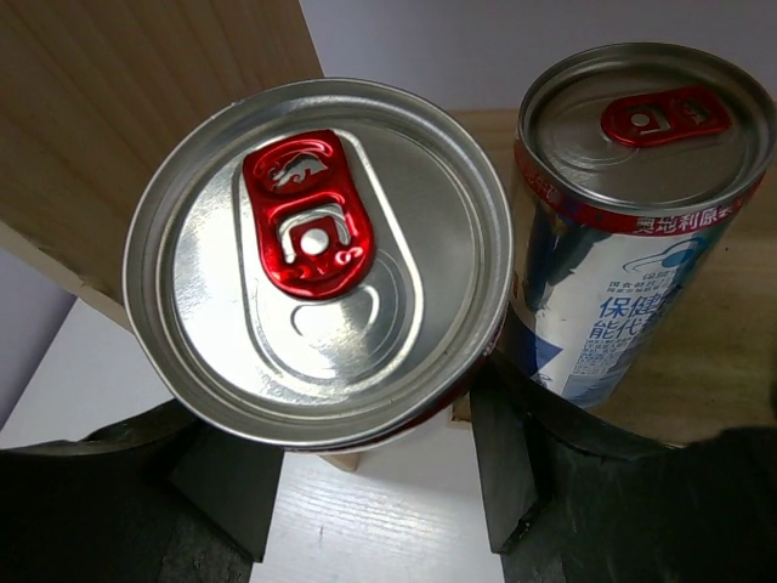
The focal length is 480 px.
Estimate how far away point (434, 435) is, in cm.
41.6
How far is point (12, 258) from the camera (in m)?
0.511
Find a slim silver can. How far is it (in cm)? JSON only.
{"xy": [322, 261], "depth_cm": 8.5}
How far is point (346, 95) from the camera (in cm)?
9.6
